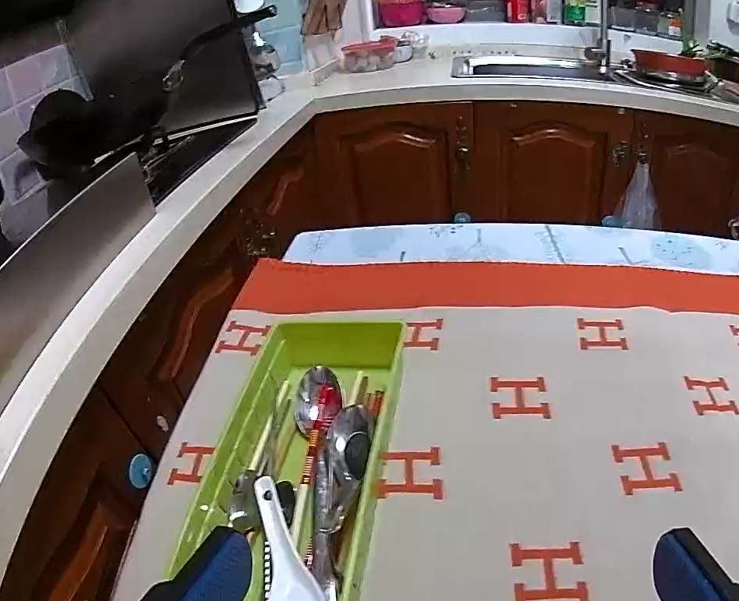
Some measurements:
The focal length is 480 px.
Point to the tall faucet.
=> (x=603, y=43)
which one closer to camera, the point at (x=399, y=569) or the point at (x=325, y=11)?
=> the point at (x=399, y=569)
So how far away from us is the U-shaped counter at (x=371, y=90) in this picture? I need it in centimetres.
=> approx. 100 cm
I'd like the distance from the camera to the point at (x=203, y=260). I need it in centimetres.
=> approx. 63 cm
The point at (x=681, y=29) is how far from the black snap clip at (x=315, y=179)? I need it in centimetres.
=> can't see any black snap clip
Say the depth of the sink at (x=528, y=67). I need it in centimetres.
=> approx. 117 cm
